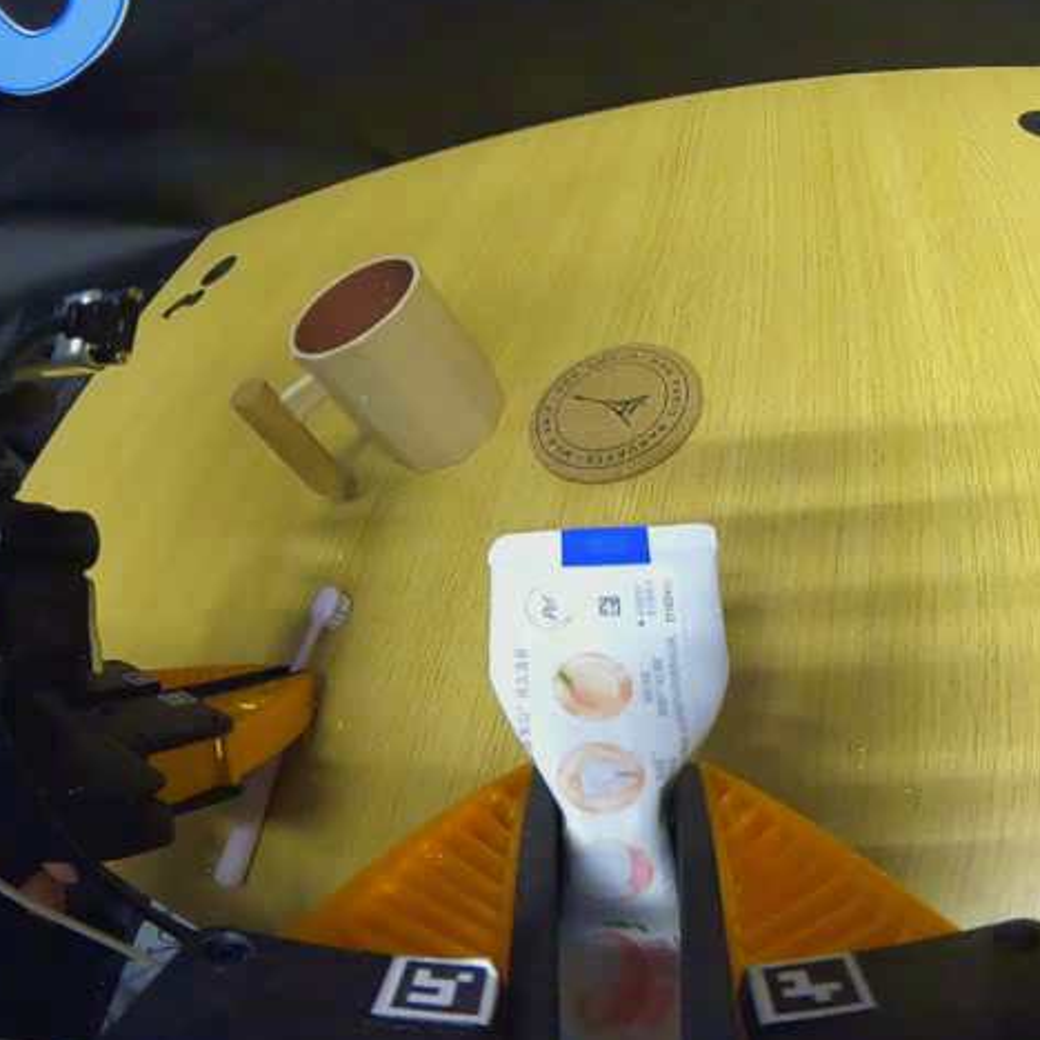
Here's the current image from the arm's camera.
- What is the Euclidean distance between the cup at (396, 358) and the toothpaste at (610, 670)?
- 0.251 m
- Which is more close to camera, the toothpaste or the cup?
- The toothpaste
- Set the gripper width for the coaster: how wide is it?
- 0.094 m
- What's the depth of the coaster in this frame?
- 0.365 m
- What is the distance between the camera and the toothbrush?
- 0.281 m
